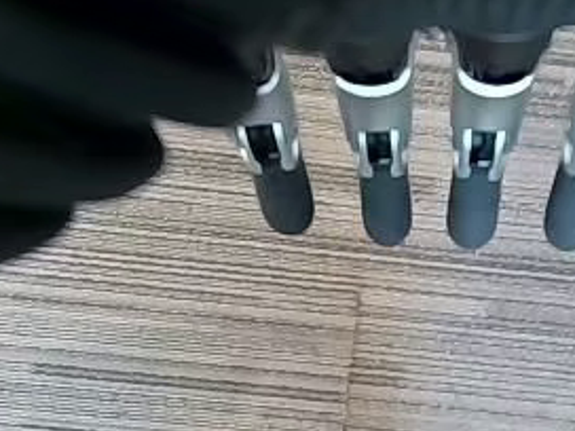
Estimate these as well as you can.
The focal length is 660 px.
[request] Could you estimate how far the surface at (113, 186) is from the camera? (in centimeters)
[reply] 11.1 centimeters
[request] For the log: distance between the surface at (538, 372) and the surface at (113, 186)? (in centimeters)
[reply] 60.1 centimeters
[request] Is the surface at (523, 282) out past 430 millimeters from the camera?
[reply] yes
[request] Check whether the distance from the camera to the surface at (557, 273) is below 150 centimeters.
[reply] yes
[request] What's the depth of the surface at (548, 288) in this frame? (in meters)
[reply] 0.644 meters
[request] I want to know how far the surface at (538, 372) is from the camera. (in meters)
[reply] 0.622 meters
